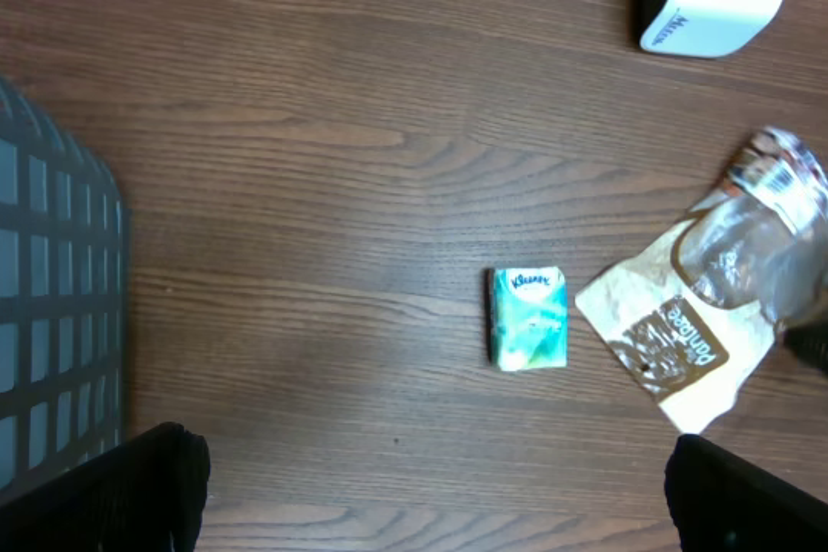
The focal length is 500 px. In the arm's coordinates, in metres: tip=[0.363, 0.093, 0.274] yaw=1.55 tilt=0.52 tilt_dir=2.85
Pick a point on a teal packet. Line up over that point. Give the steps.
Teal packet: pixel (529, 308)
Going straight down, the gripper lands at: (372, 338)
Gap right in the image ≈ 0.110 m
Gap up in the image ≈ 0.023 m
Image right, in the arm's axes = (cos(yaw), sin(yaw)) = (cos(1.55), sin(1.55)) = (0.021, 1.000)
Image up, in the arm's axes = (-sin(yaw), cos(yaw)) = (-1.000, 0.021)
Move = gap right × image right + gap up × image up = 0.110 × (0.021, 1.000) + 0.023 × (-1.000, 0.021) = (-0.021, 0.110) m
Goal = tip + move = (0.363, 0.093) + (-0.021, 0.110) = (0.342, 0.203) m
Length of the move = √((-0.021)² + 0.110²) = 0.112 m
Lined up before the move (within 0.02 m)? 0.112 ≥ 0.02, so no
